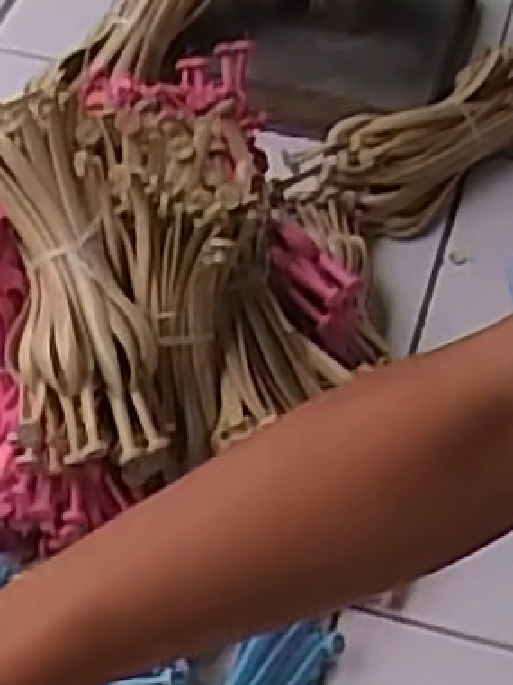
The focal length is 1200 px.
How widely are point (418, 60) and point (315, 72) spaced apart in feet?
0.271

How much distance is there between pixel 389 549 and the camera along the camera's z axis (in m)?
0.369

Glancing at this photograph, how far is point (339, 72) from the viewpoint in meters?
0.890

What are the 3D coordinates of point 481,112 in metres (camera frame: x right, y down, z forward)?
(0.157, -0.159, 0.847)

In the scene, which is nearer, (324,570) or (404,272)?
(324,570)

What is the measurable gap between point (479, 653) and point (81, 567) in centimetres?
36.9

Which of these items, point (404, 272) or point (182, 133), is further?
point (404, 272)

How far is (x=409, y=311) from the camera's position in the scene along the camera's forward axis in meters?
0.812

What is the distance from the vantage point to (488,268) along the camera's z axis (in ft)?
2.700

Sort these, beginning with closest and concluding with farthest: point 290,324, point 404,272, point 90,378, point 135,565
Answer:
point 135,565
point 90,378
point 290,324
point 404,272

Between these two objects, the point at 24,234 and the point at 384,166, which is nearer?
the point at 24,234

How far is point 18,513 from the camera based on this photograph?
2.079 ft

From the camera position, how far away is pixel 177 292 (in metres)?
0.623

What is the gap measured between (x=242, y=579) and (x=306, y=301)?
337mm

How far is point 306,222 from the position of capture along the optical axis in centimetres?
79.3

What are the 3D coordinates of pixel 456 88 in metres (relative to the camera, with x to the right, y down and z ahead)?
(0.140, -0.176, 0.852)

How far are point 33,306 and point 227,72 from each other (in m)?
0.262

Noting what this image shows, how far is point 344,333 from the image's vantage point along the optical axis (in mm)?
692

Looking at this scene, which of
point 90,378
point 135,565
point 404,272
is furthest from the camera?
point 404,272

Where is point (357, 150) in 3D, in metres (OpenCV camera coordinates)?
(0.068, -0.128, 0.815)

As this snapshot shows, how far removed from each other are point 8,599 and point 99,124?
0.359 metres

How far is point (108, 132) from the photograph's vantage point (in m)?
0.646

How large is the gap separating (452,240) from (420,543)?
1.591 feet
